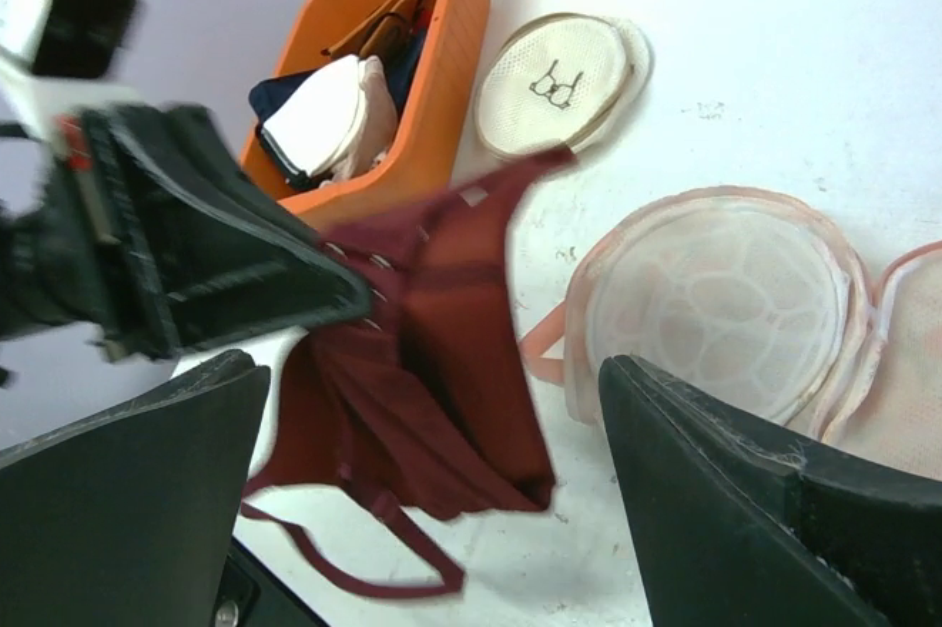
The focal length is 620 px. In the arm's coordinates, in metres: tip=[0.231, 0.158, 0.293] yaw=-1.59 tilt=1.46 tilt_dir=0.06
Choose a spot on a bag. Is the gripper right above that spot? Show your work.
Bag: pixel (409, 431)
Spot straight below the gripper: (744, 538)
Gap right in the image ~ -0.080 m
Gap up in the image ~ 0.024 m
Image right, in the arm's axes = (cos(yaw), sin(yaw)) = (cos(-1.59), sin(-1.59)) = (-0.019, -1.000)
Image up, in the arm's axes = (-sin(yaw), cos(yaw)) = (1.000, -0.019)
Move = gap right * image right + gap up * image up = -0.080 * (-0.019, -1.000) + 0.024 * (1.000, -0.019) = (0.026, 0.080) m
Target = tip + move = (0.231, 0.158) + (0.026, 0.080) = (0.257, 0.238) m
Distance to move = sqrt(0.026**2 + 0.080**2) = 0.084 m
Lined up (within 0.02 m)? 0.084 >= 0.02, so no
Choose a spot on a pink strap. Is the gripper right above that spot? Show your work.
Pink strap: pixel (545, 335)
Spot straight below the gripper: (744, 538)
Gap right in the image ~ -0.104 m
Gap up in the image ~ 0.155 m
Image right, in the arm's axes = (cos(yaw), sin(yaw)) = (cos(-1.59), sin(-1.59)) = (-0.019, -1.000)
Image up, in the arm's axes = (-sin(yaw), cos(yaw)) = (1.000, -0.019)
Move = gap right * image right + gap up * image up = -0.104 * (-0.019, -1.000) + 0.155 * (1.000, -0.019) = (0.157, 0.101) m
Target = tip + move = (0.231, 0.158) + (0.157, 0.101) = (0.388, 0.259) m
Distance to move = sqrt(0.157**2 + 0.101**2) = 0.187 m
Lined up (within 0.02 m)? 0.187 >= 0.02, so no
